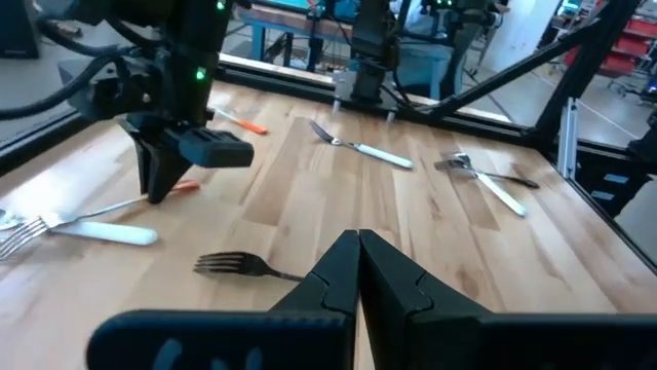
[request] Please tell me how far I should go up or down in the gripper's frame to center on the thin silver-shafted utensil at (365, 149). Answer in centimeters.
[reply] The gripper's vertical error to the thin silver-shafted utensil at (365, 149), expressed in its own frame, is 6.5 cm down.
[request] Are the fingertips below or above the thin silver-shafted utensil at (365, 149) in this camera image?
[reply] In the camera image, the fingertips are below the thin silver-shafted utensil at (365, 149).
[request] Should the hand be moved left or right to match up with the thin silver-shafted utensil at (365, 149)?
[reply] Measured against the claw, the thin silver-shafted utensil at (365, 149) lies right.
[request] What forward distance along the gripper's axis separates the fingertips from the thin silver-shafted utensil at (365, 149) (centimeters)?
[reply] Counting only the direction the gripper points, the thin silver-shafted utensil at (365, 149) is ahead of the jaw tips by 40.7 cm.
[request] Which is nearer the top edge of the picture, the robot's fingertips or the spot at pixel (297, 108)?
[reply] The spot at pixel (297, 108) is nearer the top of the picture than the robot's fingertips.
